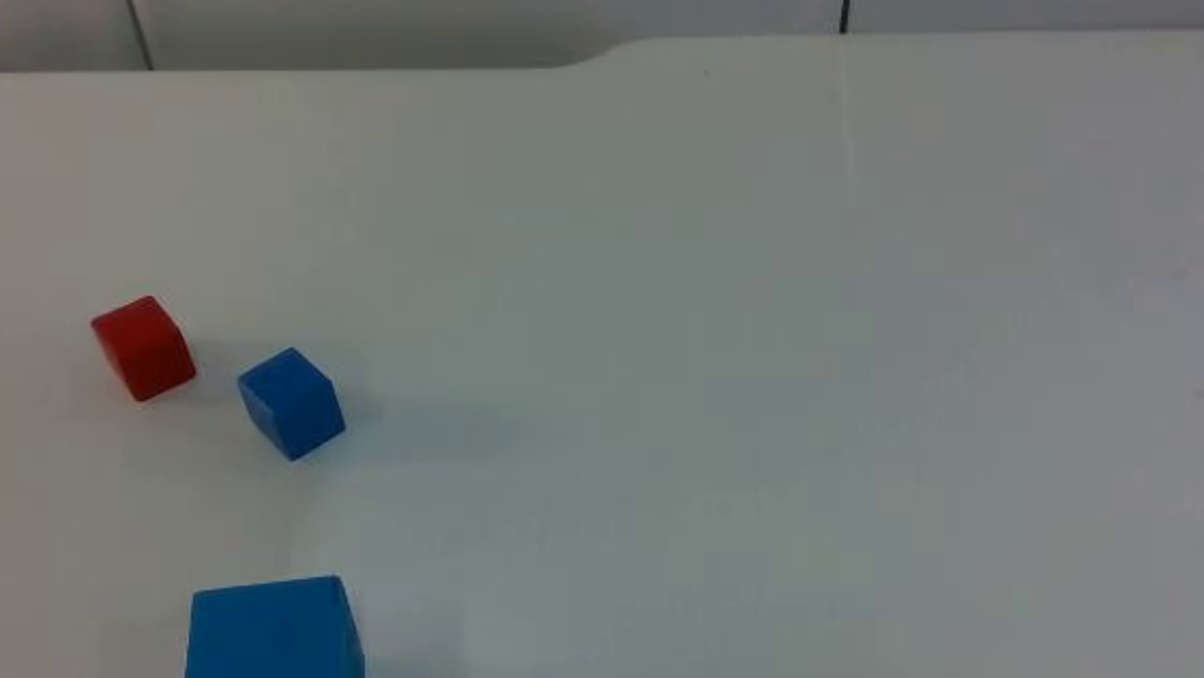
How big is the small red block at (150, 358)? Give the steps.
Real span ≈ 3.8 cm
Opposite edges: (125, 307), (166, 389)
Span in pixels = √((166 - 125)² + (389 - 307)²) = 92 px
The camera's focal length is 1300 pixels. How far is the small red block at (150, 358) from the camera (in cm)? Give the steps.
Distance from the camera = focal length · real span / span in pixels = 1300 · 3.8 / 92 = 53.7 cm
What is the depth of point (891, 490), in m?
0.510
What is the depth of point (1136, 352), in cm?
55.0
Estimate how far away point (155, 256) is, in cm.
63.4
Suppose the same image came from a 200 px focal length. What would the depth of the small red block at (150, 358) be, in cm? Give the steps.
Distance from the camera = focal length · real span / span in pixels = 200 · 3.8 / 92 = 8.3 cm
